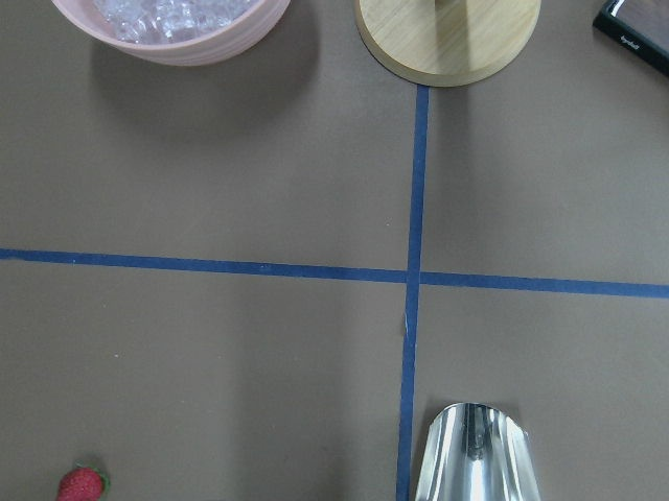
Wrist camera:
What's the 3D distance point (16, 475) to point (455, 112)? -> Roughly 48.2 cm.
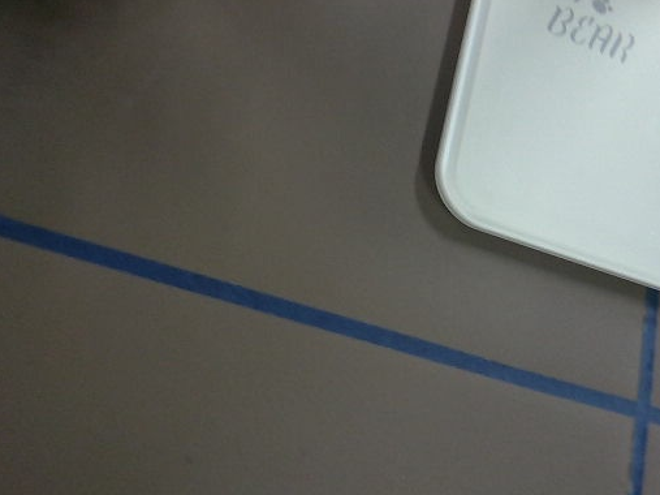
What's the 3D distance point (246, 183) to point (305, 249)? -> Roughly 4.8 cm.
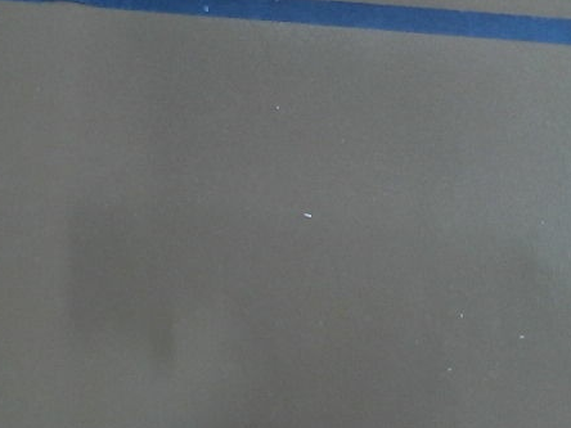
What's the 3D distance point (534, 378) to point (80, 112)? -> Roughly 20.5 cm.
